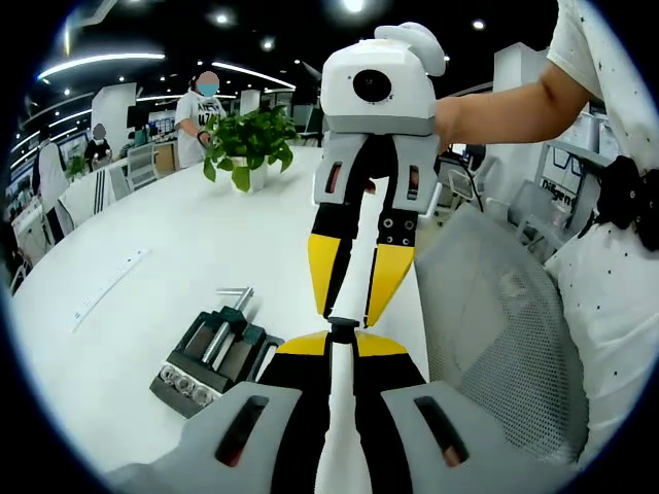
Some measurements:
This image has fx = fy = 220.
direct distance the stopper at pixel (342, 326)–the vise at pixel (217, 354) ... 17.1 cm
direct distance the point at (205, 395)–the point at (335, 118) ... 25.4 cm
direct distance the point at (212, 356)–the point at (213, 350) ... 0.8 cm
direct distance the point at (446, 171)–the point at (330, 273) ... 284.9 cm
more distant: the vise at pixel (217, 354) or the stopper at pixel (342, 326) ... the vise
